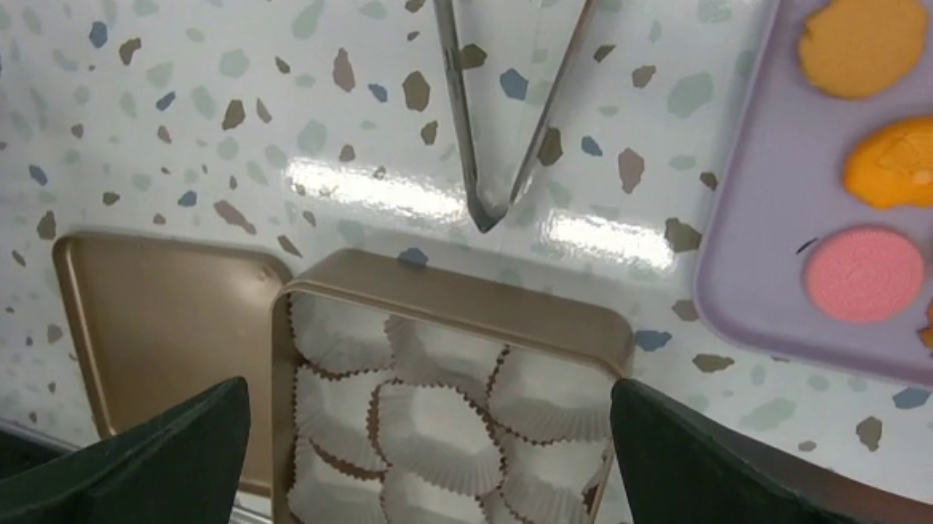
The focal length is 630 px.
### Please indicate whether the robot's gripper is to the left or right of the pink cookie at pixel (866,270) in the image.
Left.

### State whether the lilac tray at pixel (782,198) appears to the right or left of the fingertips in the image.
Right.

